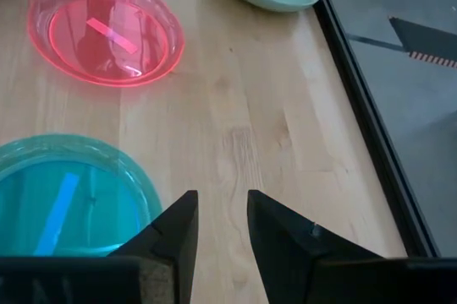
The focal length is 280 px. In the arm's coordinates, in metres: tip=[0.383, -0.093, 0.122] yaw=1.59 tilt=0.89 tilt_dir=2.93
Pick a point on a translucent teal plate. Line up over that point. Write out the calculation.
Translucent teal plate: pixel (53, 198)
Spot straight below the gripper: (162, 252)
Gap right in the picture ≈ -0.088 m
Gap up in the picture ≈ 0.035 m
Picture right, in the arm's axes = (cos(yaw), sin(yaw)) = (cos(1.59), sin(1.59)) = (-0.019, 1.000)
Picture up, in the arm's axes = (-sin(yaw), cos(yaw)) = (-1.000, -0.019)
Move = gap right · picture right + gap up · picture up = -0.088 · (-0.019, 1.000) + 0.035 · (-1.000, -0.019) = (-0.033, -0.089) m
Target = tip + move = (0.383, -0.093) + (-0.033, -0.089) = (0.350, -0.182) m
Length of the move = √((-0.033)² + (-0.089)²) = 0.095 m
Lined up to begin with (within 0.02 m)? 0.095 ≥ 0.02, so no
